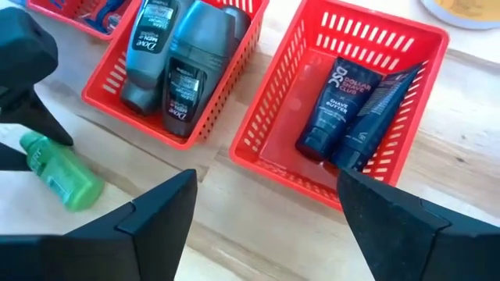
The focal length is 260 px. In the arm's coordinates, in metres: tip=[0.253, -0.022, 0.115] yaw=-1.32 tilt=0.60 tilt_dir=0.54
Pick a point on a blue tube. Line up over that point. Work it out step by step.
Blue tube: pixel (367, 129)
Going straight down, the gripper lands at: (284, 188)
Gap right in the image ~ 0.066 m
Gap up in the image ~ 0.046 m
Image right, in the arm's axes = (cos(yaw), sin(yaw)) = (cos(-1.32), sin(-1.32)) = (0.248, -0.969)
Image up, in the arm's axes = (-sin(yaw), cos(yaw)) = (0.969, 0.248)
Move = gap right * image right + gap up * image up = 0.066 * (0.248, -0.969) + 0.046 * (0.969, 0.248) = (0.061, -0.053) m
New position = tip + move = (0.253, -0.022) + (0.061, -0.053) = (0.314, -0.075) m
Distance to move = sqrt(0.061**2 + (-0.053)**2) = 0.081 m
Lined up already (within 0.02 m)? 0.081 >= 0.02, so no
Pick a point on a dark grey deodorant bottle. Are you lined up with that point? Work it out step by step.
Dark grey deodorant bottle: pixel (200, 51)
Going straight down, the gripper lands at: (284, 188)
Gap right in the image ~ -0.057 m
Gap up in the image ~ 0.097 m
Image right, in the arm's axes = (cos(yaw), sin(yaw)) = (cos(-1.32), sin(-1.32)) = (0.248, -0.969)
Image up, in the arm's axes = (-sin(yaw), cos(yaw)) = (0.969, 0.248)
Move = gap right * image right + gap up * image up = -0.057 * (0.248, -0.969) + 0.097 * (0.969, 0.248) = (0.080, 0.079) m
New position = tip + move = (0.253, -0.022) + (0.080, 0.079) = (0.333, 0.057) m
Distance to move = sqrt(0.080**2 + 0.079**2) = 0.112 m
Lined up (within 0.02 m)? 0.112 >= 0.02, so no
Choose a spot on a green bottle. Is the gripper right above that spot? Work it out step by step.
Green bottle: pixel (65, 174)
Going straight down, the gripper lands at: (284, 188)
Gap right in the image ~ -0.205 m
Gap up in the image ~ 0.014 m
Image right, in the arm's axes = (cos(yaw), sin(yaw)) = (cos(-1.32), sin(-1.32)) = (0.248, -0.969)
Image up, in the arm's axes = (-sin(yaw), cos(yaw)) = (0.969, 0.248)
Move = gap right * image right + gap up * image up = -0.205 * (0.248, -0.969) + 0.014 * (0.969, 0.248) = (-0.037, 0.202) m
New position = tip + move = (0.253, -0.022) + (-0.037, 0.202) = (0.216, 0.180) m
Distance to move = sqrt((-0.037)**2 + 0.202**2) = 0.205 m
Lined up (within 0.02 m)? 0.205 >= 0.02, so no
